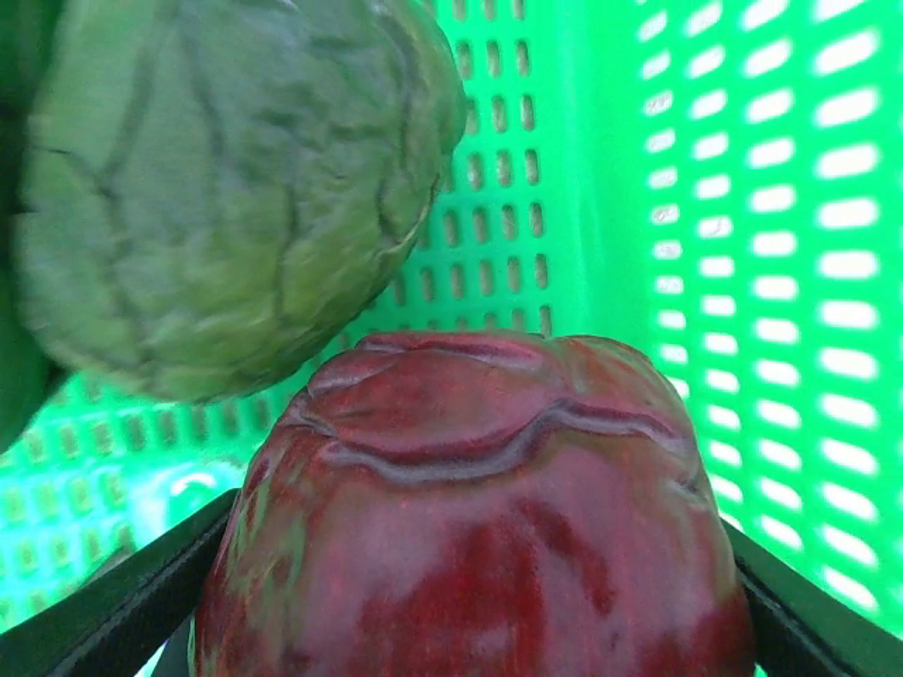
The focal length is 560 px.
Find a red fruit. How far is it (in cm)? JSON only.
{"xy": [469, 504], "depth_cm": 6.8}
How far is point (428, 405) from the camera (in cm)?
7.7
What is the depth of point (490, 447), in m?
0.072
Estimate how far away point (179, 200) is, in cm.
6.5
